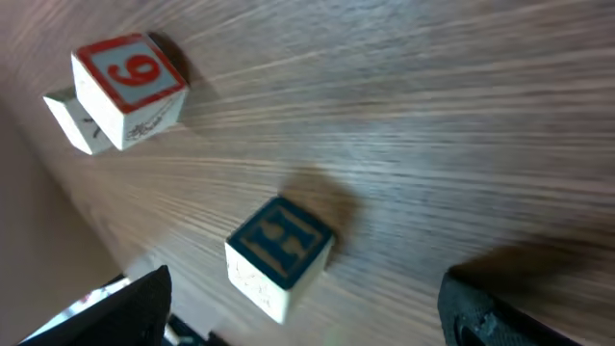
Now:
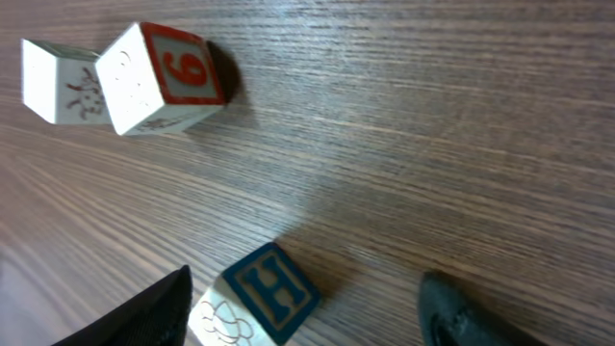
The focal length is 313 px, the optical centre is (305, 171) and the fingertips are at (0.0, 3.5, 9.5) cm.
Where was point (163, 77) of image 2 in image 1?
[114, 90]
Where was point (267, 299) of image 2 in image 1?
[273, 251]
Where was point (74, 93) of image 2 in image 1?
[92, 123]
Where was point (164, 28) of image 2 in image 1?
[97, 45]
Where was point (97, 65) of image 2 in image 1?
[78, 99]
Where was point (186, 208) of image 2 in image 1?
[212, 185]
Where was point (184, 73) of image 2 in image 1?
[133, 76]
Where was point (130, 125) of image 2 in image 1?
[120, 140]
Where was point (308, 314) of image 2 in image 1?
[318, 254]
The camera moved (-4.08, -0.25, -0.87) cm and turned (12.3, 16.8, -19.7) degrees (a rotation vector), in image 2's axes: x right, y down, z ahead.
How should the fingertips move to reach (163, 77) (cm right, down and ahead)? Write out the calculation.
Same point in image 1: (114, 90)
Lens distortion: small
Corrected for the turn = (114, 90) rotated by (-12.3, -16.8, 19.7) degrees = (15, 60)
Shift in x = 15 - 163 = -148 px
Pixels from centre = 15 - 305 = -290 px
Depth = (focal length * move right - pixels from centre * move ahead) / shift = (313 * (-4.08) - (-290) * (-0.87)) / (-148) = (-1277.04 - 252.3) / (-148) = -1529.34 / (-148) = 10.3 cm
Right of the camera = (x - centre x) * depth / focal length = (163 - 305) * 10.3 / 313 = -4.7 cm
Down from the camera = (y - centre y) * depth / focal length = (77 - 171) * 10.3 / 313 = -3.1 cm
From the fingertips = (right, down, depth) - fingertips = (-4.7, -3.1, 10.3) - (0.0, 3.5, 9.5) = (-4.7, -6.6, 0.8) cm
If I closed now, would that point be between the fingertips? no
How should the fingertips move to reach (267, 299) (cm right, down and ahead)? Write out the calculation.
Same point in image 1: (273, 251)
Lens distortion: small
Corrected for the turn = (273, 251) rotated by (-12.3, -16.8, 19.7) degrees = (125, 302)
Shift in x = 125 - 267 = -142 px
Pixels from centre = 125 - 305 = -180 px
Depth = (focal length * move right - pixels from centre * move ahead) / shift = (313 * (-4.08) - (-180) * (-0.87)) / (-142) = (-1277.04 - 156.6) / (-142) = -1433.64 / (-142) = 10.1 cm
Right of the camera = (x - centre x) * depth / focal length = (267 - 305) * 10.1 / 313 = -1.2 cm
Down from the camera = (y - centre y) * depth / focal length = (299 - 171) * 10.1 / 313 = 4.1 cm
From the fingertips = (right, down, depth) - fingertips = (-1.2, 4.1, 10.1) - (0.0, 3.5, 9.5) = (-1.2, 0.6, 0.6) cm
If I closed now, would that point be between the fingertips? yes
